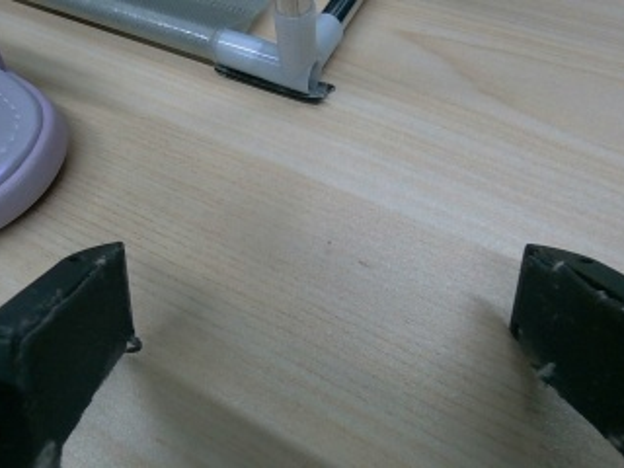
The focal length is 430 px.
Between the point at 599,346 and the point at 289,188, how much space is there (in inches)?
3.14

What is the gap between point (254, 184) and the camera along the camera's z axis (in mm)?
123

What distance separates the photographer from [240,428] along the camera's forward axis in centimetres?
9.3

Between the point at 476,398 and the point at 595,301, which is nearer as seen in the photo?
the point at 595,301

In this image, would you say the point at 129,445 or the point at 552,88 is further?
the point at 552,88

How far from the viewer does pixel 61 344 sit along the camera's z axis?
6.0 centimetres

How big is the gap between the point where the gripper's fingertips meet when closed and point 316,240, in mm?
5

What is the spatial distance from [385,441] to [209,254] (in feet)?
0.202

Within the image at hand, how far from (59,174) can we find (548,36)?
0.168 metres

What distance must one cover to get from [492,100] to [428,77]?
2.1 centimetres

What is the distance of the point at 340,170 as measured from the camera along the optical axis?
12.5 cm

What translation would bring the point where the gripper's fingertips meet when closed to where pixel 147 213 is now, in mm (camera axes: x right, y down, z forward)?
(-48, -12, 5)

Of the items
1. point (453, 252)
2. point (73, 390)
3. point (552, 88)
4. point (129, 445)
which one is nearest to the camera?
point (73, 390)

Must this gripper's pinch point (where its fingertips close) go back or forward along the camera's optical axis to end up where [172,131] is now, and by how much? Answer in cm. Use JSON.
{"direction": "forward", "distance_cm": 1.9}

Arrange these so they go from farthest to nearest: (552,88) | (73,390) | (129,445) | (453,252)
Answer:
1. (552,88)
2. (453,252)
3. (129,445)
4. (73,390)

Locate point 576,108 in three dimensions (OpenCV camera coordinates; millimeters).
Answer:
(81, -39, 136)

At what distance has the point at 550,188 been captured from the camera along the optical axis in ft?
0.401

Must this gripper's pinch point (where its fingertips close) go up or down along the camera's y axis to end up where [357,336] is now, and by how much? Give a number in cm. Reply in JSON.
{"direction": "down", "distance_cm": 1.8}

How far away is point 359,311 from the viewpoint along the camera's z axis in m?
0.106

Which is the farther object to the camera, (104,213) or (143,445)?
(104,213)

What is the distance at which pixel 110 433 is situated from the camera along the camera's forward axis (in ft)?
0.301

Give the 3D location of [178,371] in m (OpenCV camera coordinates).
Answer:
(-0.032, 0.033, 0.098)

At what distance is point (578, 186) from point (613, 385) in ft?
0.236

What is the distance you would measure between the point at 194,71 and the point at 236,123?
0.029m

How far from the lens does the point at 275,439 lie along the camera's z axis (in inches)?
3.63

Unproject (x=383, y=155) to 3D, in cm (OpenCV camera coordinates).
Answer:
(2.1, -2.3, 12.7)

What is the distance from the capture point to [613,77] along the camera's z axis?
0.141 m
